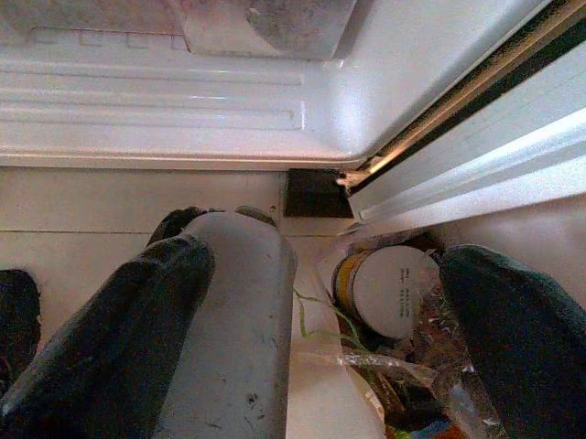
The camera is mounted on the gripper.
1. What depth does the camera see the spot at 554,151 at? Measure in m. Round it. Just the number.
0.14
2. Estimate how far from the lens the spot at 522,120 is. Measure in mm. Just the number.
157
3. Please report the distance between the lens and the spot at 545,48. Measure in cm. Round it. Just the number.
16
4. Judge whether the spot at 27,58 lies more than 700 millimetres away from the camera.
no
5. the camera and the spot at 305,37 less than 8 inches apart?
no
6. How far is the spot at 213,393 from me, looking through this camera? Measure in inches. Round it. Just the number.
4
